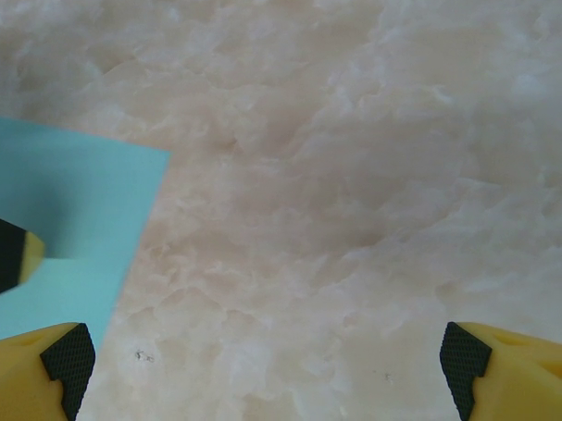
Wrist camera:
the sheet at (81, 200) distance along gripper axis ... 7.3 inches
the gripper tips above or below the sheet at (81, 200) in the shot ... below
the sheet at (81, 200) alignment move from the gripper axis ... left: 5.6 inches, down: 1.9 inches
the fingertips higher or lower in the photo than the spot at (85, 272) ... lower
